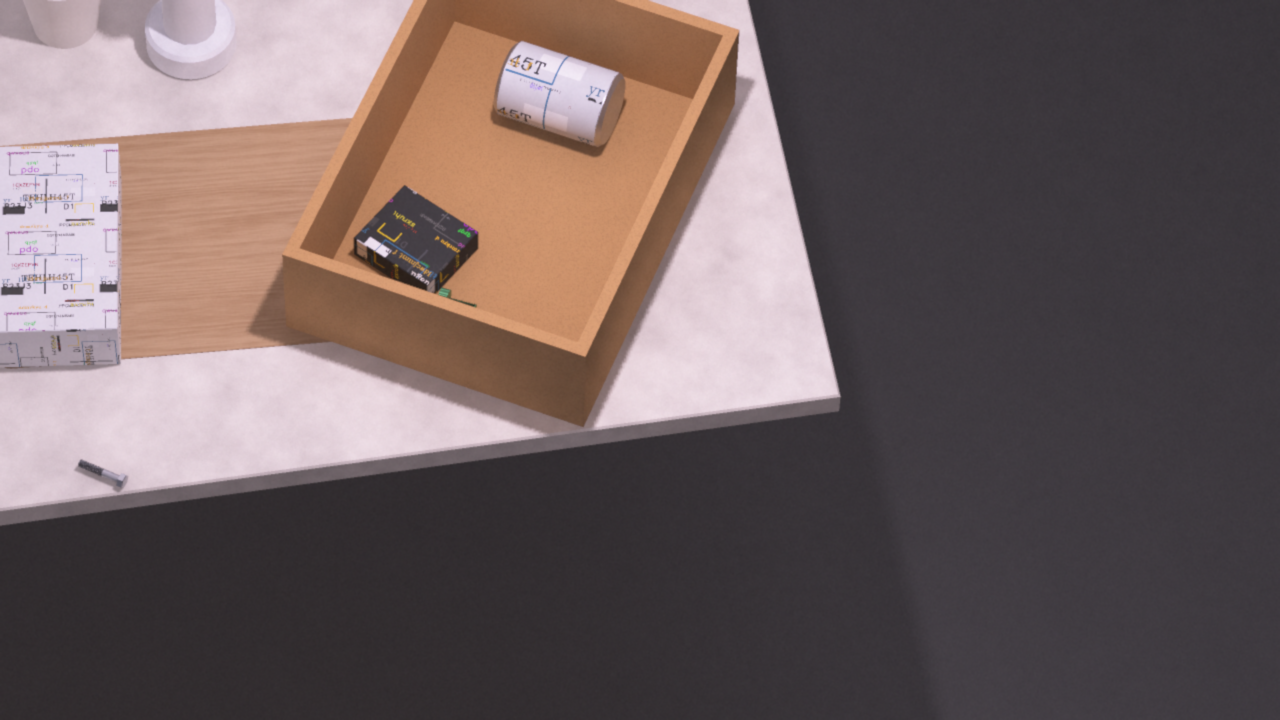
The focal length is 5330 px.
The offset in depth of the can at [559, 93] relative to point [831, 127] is -81 cm.
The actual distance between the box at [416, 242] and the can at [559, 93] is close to 20 cm.
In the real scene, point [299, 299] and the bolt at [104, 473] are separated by 24 cm, point to point.
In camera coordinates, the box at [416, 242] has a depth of 502 cm.
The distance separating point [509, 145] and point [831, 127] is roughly 84 cm.
